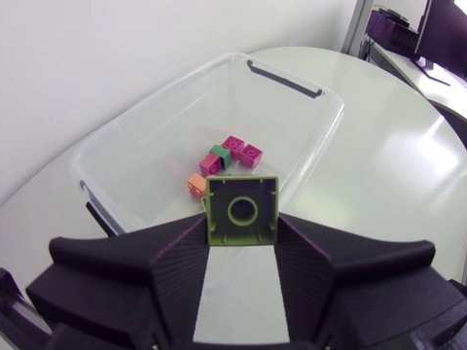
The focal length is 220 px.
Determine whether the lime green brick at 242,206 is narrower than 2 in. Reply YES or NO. YES
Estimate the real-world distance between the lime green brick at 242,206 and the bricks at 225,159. 10.6 in
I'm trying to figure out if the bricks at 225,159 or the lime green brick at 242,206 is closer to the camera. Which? the lime green brick
